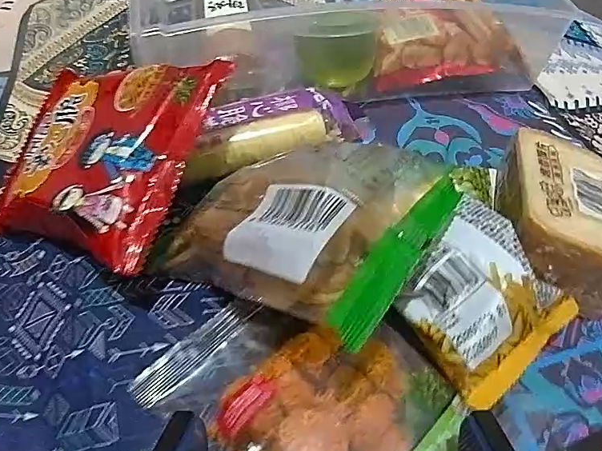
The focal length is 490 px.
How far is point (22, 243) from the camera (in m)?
0.198
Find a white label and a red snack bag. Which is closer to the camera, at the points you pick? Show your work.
White label: at (292, 223), depth ~ 13.8 cm
Red snack bag: at (96, 173), depth ~ 16.7 cm
Comparison: 13.8 < 16.7
Answer: white label
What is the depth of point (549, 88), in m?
0.309
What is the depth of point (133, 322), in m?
0.173
